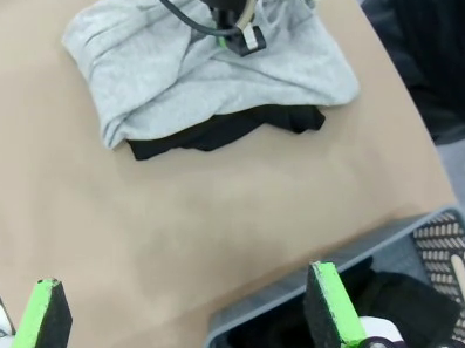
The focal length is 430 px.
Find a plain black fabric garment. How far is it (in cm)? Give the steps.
Position in the image: (219, 130)
Endpoints: (131, 148), (320, 111)
Size in the image = √((320 - 131)² + (148 - 111)²) = 193 px
True size ≈ 22.5 cm
Depth = focal length · true size / size in the image = 430 · 22.5 / 193 = 50.1 cm
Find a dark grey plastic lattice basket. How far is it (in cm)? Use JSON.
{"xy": [459, 274], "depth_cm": 42.7}
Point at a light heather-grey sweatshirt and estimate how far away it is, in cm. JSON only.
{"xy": [171, 75], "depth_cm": 47.2}
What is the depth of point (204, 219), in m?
0.500
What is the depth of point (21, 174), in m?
0.497
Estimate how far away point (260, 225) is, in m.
0.502
